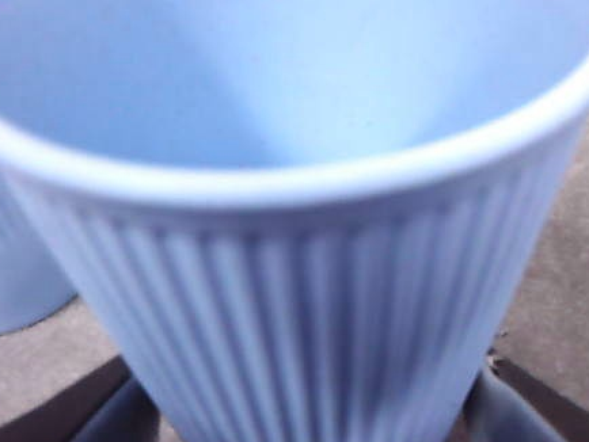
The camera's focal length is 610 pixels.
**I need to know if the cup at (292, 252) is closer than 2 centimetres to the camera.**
no

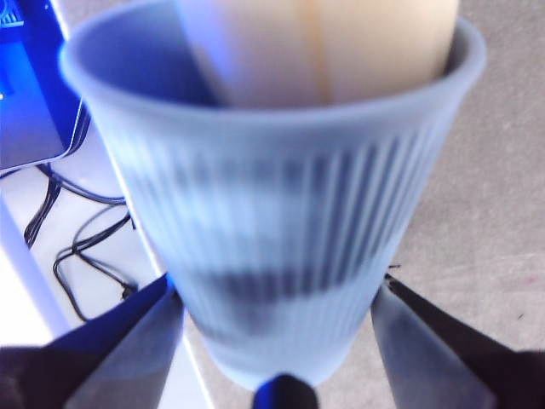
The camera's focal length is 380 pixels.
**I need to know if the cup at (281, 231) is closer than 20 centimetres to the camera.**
yes

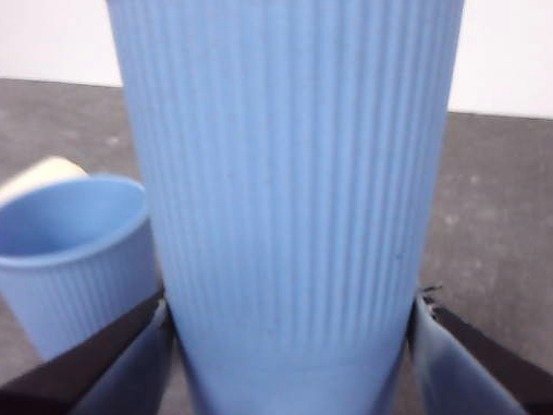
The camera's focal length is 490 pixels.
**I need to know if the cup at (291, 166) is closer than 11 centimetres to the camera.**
yes

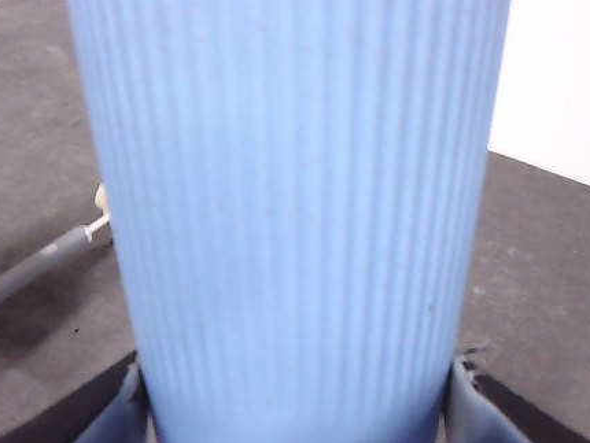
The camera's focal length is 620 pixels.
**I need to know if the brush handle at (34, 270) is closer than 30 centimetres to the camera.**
no

